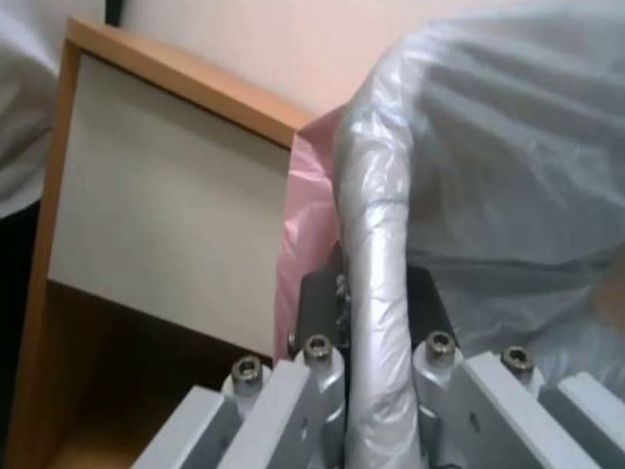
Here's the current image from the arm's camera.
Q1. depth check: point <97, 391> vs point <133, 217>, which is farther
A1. Point <97, 391>.

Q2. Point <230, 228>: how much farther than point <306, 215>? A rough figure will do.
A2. 17 cm.

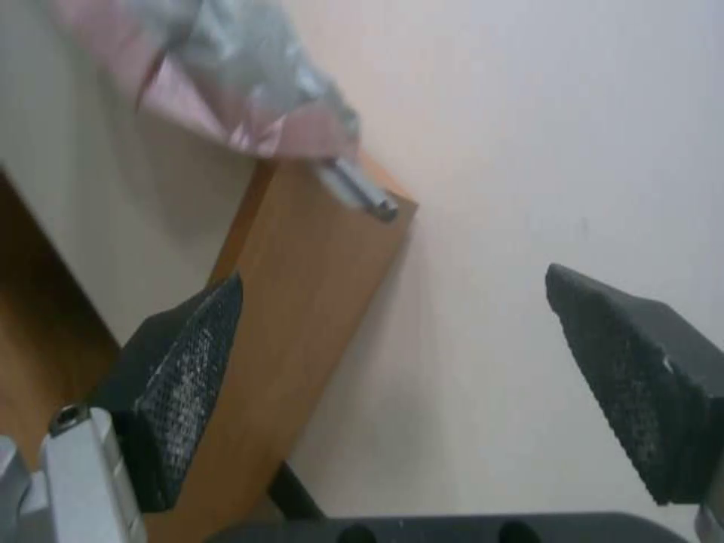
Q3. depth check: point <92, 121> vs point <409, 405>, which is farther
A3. Point <409, 405>.

